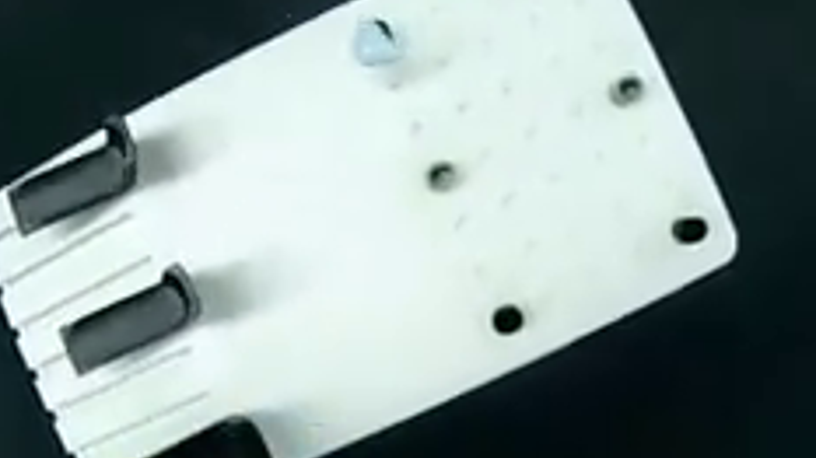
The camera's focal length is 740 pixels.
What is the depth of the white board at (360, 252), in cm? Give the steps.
Physical size ≈ 15.9 cm
Edges: (266, 48), (432, 406)
Size in the image = √((432 - 266)² + (406 - 48)²) = 395 px
Distance from the camera = focal length × physical size / size in the image = 740 × 15.9 / 395 = 29.8 cm
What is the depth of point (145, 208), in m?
0.283
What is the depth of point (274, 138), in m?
0.285
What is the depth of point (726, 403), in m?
0.298
